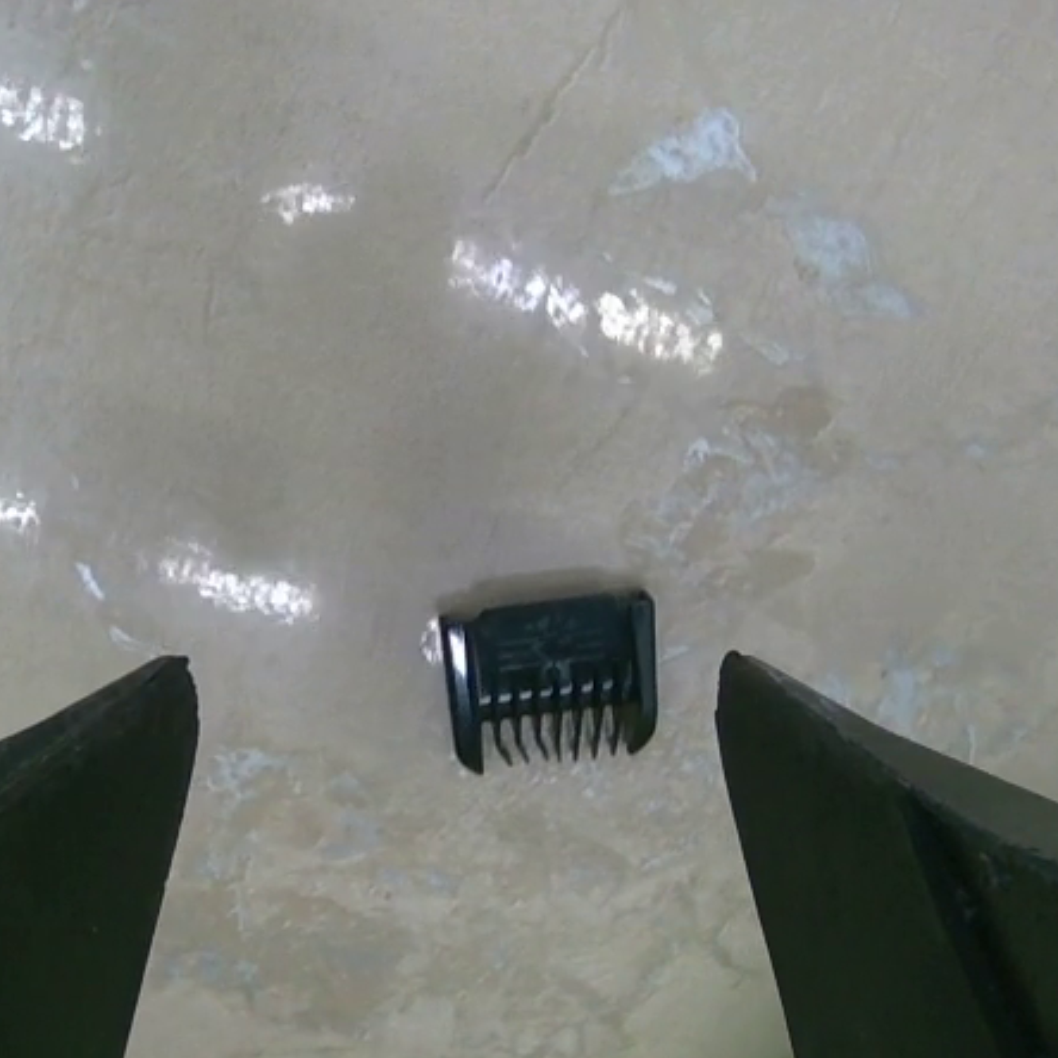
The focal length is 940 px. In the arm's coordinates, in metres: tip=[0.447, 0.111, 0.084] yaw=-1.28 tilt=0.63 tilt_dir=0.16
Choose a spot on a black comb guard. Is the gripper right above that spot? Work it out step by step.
Black comb guard: at (554, 677)
Going straight down, the gripper lands at: (430, 564)
Offset right in the image ≈ 0.028 m
Offset up in the image ≈ -0.025 m
Image right, in the arm's axes = (cos(yaw), sin(yaw)) = (cos(-1.28), sin(-1.28)) = (0.287, -0.958)
Image up, in the arm's axes = (-sin(yaw), cos(yaw)) = (0.958, 0.287)
Move = offset right × image right + offset up × image up = 0.028 × (0.287, -0.958) + (-0.025) × (0.958, 0.287) = (-0.016, -0.034) m
Goal = tip + move = (0.447, 0.111) + (-0.016, -0.034) = (0.431, 0.077) m
Length of the move = √((-0.016)² + (-0.034)²) = 0.038 m
Lined up (within 0.02 m)? 0.038 ≥ 0.02, so no
